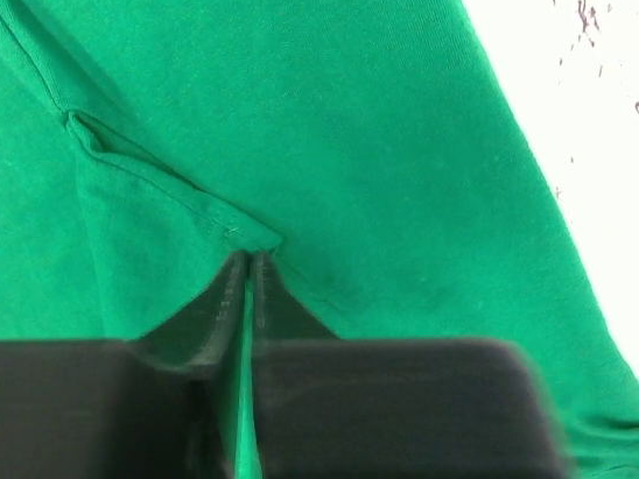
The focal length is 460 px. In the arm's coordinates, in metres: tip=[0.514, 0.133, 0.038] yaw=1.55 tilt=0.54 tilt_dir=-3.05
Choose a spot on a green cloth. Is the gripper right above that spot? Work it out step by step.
Green cloth: at (134, 100)
Spot straight below the gripper: (253, 250)
Offset right in the image ~ -0.037 m
Offset up in the image ~ 0.050 m
Image right, in the arm's axes = (cos(yaw), sin(yaw)) = (cos(1.55), sin(1.55)) = (0.021, 1.000)
Image up, in the arm's axes = (-sin(yaw), cos(yaw)) = (-1.000, 0.021)
Move = offset right * image right + offset up * image up = -0.037 * (0.021, 1.000) + 0.050 * (-1.000, 0.021) = (-0.051, -0.036) m
New position = tip + move = (0.514, 0.133) + (-0.051, -0.036) = (0.463, 0.097) m
Distance to move = sqrt((-0.051)**2 + (-0.036)**2) = 0.062 m
Lined up (within 0.02 m)? 0.062 >= 0.02, so no
